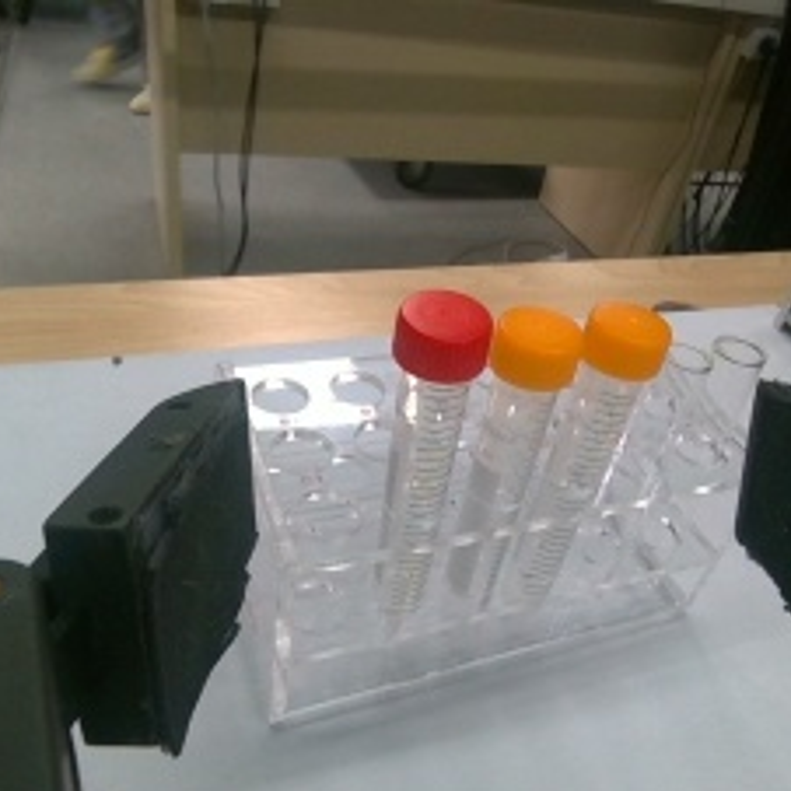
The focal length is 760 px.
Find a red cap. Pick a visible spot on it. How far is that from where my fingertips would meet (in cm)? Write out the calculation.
Where the fingertips would meet: pixel (486, 433), depth ~ 11.2 cm
Red cap: pixel (442, 323), depth ~ 16.1 cm
Ahead = object depth - fingertip depth = 16.1 - 11.2 = 4.9 cm
Right of the fingertips ~ -0.5 cm
Down from the fingertips ~ -2.2 cm
Straight-line distance = sqrt(ahead**2 + right**2 + down**2) = sqrt(4.9**2 + (-0.5)**2 + (-2.2)**2) = 5.4 cm
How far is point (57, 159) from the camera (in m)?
2.11
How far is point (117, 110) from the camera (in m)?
2.48
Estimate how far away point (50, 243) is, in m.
1.74
